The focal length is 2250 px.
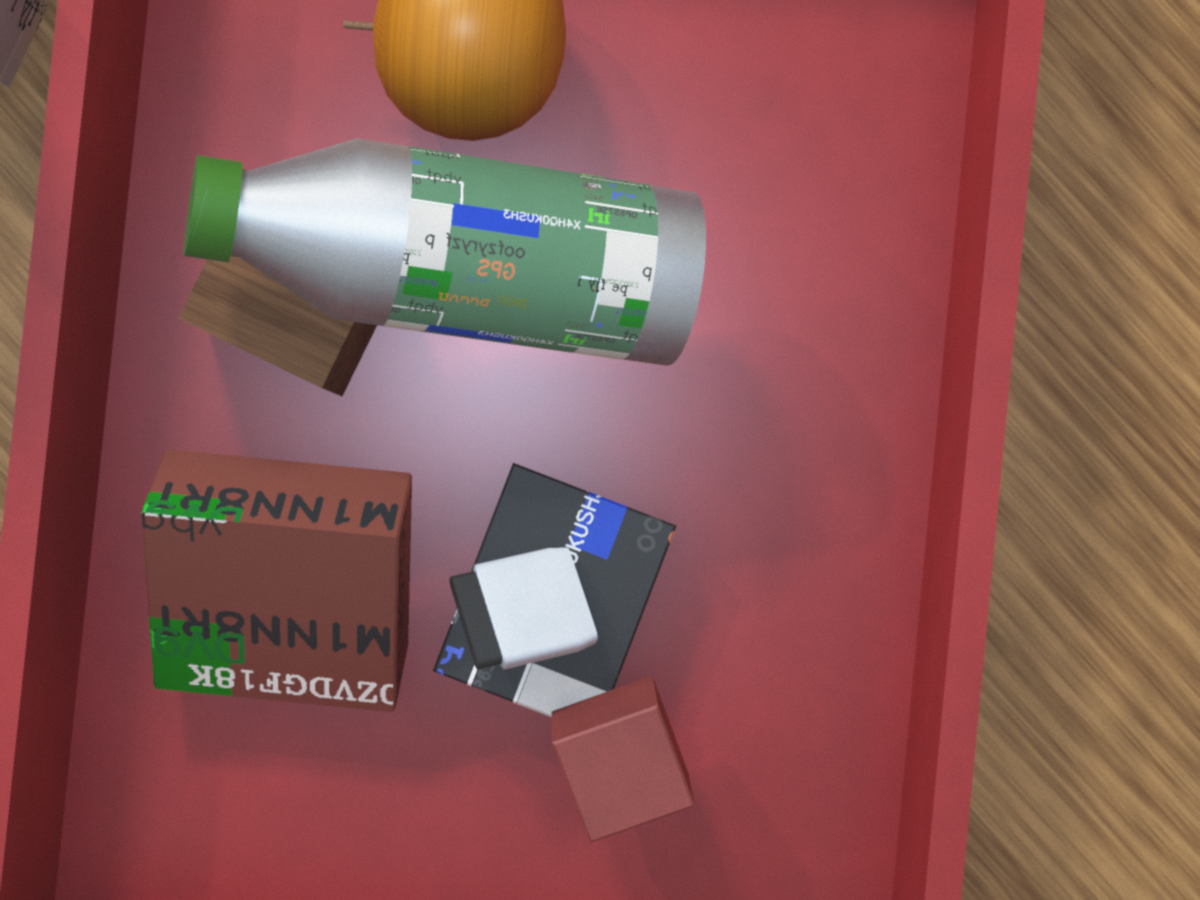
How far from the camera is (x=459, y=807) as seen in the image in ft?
2.467

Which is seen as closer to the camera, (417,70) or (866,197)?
(417,70)

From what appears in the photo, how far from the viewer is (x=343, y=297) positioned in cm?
65.8

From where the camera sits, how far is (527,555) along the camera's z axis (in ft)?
2.341

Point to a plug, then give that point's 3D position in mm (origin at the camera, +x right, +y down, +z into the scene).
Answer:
(523, 609), at (-24, 50, 705)

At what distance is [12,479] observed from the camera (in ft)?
2.245

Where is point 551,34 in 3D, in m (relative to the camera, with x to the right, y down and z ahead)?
(-0.015, -0.131, 0.708)

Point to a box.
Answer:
(278, 579)

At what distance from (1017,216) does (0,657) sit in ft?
1.104

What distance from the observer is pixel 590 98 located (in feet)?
2.487

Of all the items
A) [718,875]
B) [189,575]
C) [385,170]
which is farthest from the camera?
[718,875]

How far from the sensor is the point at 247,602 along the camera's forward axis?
0.704m

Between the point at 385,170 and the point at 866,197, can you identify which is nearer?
the point at 385,170

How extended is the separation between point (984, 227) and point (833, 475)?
0.107 m

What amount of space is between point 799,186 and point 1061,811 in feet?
0.745

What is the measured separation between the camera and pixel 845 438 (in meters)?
0.754

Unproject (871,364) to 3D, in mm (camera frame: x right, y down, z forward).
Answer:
(91, -29, 755)

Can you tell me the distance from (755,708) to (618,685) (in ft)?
0.152

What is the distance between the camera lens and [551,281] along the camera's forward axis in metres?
0.663
